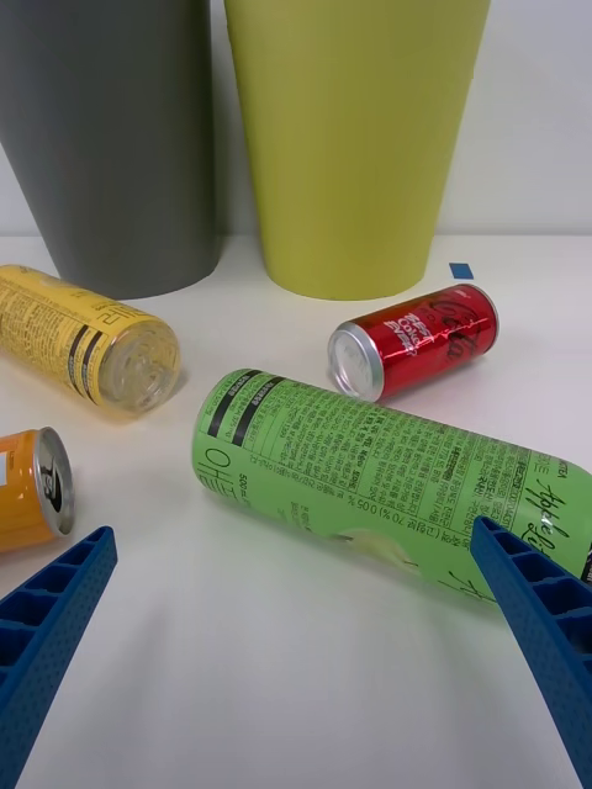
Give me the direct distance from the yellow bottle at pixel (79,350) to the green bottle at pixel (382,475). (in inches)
7.3 inches
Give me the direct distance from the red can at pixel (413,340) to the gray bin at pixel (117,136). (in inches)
10.3 inches
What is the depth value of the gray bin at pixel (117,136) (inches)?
13.8 inches
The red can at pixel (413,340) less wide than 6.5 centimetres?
yes
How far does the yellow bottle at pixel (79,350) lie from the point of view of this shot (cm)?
27.0 centimetres
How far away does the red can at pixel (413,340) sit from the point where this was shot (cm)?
28.7 centimetres
